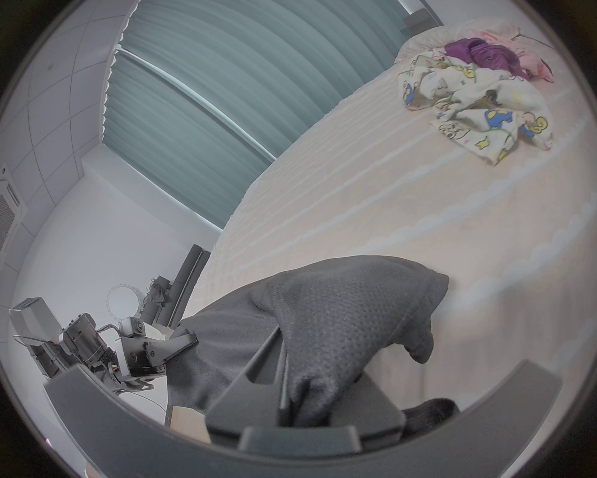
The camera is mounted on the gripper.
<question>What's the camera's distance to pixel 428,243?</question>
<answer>About 0.123 m.</answer>
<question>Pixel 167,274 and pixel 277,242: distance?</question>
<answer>About 2.284 m.</answer>
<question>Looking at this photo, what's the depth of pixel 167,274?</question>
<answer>About 1.779 m.</answer>
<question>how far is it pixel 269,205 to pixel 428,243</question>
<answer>About 0.508 m.</answer>
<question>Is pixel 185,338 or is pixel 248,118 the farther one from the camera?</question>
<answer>Pixel 248,118.</answer>
